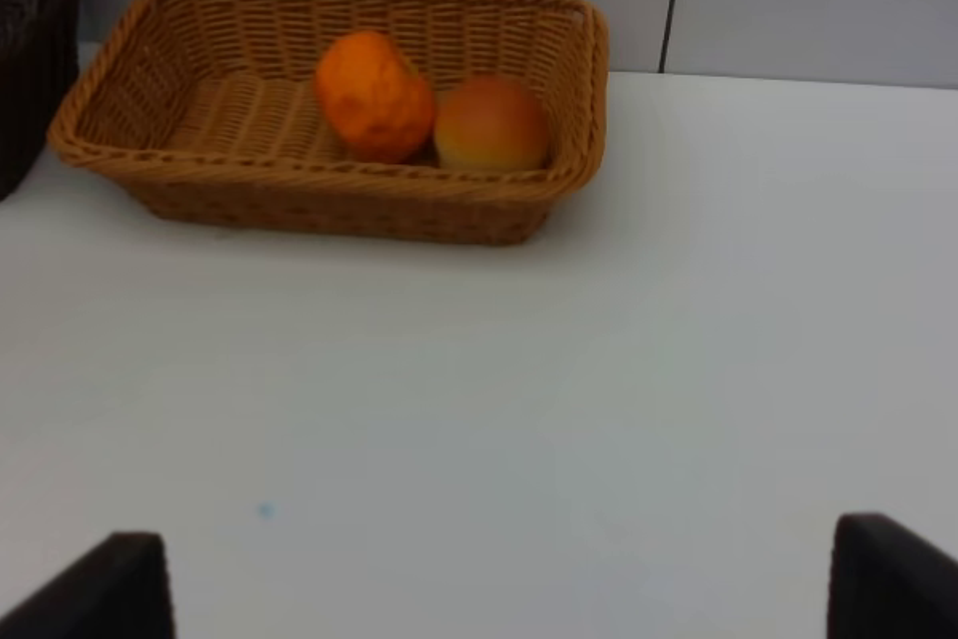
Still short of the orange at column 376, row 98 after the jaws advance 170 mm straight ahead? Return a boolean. True
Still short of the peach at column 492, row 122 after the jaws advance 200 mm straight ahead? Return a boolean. True
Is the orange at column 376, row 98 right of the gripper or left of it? Left
